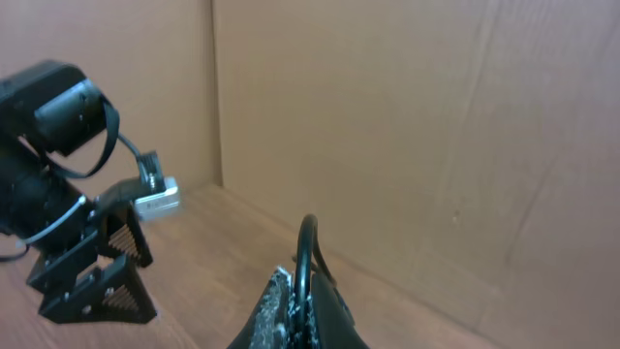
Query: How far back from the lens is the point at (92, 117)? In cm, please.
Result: 27.2cm
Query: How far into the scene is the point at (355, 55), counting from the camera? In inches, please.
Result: 24.0in
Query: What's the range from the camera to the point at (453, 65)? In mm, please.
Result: 500mm
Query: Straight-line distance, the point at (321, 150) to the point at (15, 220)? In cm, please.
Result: 56.9cm
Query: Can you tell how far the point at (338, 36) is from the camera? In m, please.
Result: 0.619m
